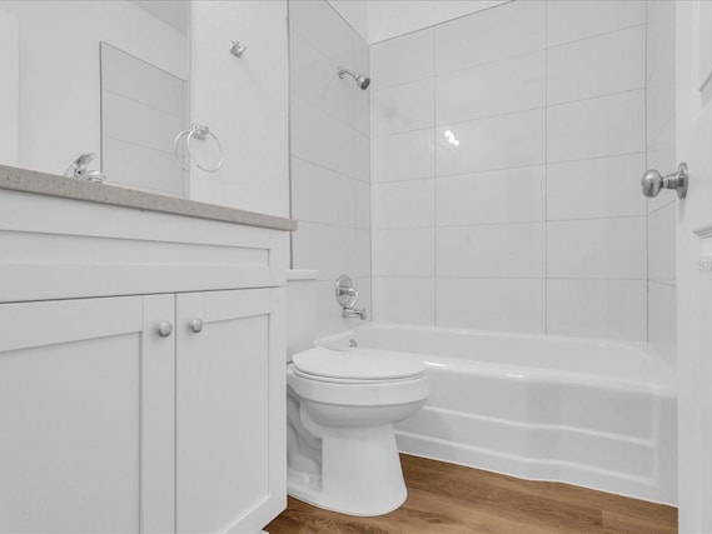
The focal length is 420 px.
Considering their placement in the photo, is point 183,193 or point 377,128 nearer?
point 183,193

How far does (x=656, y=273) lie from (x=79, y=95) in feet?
7.21

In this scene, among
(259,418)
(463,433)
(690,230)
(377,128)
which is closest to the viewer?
(690,230)

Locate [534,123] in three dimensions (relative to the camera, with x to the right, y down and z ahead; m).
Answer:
(0.94, -0.75, 2.20)

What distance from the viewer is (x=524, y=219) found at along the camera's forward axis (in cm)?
222

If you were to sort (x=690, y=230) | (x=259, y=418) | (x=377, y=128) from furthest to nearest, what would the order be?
(x=377, y=128)
(x=259, y=418)
(x=690, y=230)

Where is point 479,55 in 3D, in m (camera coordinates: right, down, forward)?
(0.69, -1.17, 2.34)

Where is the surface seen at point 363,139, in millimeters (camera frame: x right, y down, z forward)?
(47, -794, 2625)

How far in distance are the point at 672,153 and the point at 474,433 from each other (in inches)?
49.6

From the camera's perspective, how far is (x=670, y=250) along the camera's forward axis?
5.04 ft

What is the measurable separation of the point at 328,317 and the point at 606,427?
4.31ft

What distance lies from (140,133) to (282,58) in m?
0.93

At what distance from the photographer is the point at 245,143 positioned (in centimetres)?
185

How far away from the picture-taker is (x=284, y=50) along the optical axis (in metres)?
2.06

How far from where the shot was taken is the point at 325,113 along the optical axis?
2.31 m

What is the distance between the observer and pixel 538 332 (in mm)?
2192

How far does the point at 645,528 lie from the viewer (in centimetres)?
126

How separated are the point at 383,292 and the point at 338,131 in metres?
1.00

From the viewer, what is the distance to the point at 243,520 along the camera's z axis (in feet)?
3.48

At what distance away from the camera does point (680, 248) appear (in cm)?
68

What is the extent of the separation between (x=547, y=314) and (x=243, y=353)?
1680mm

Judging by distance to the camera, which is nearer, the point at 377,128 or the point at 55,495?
the point at 55,495

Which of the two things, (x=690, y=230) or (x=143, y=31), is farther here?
(x=143, y=31)
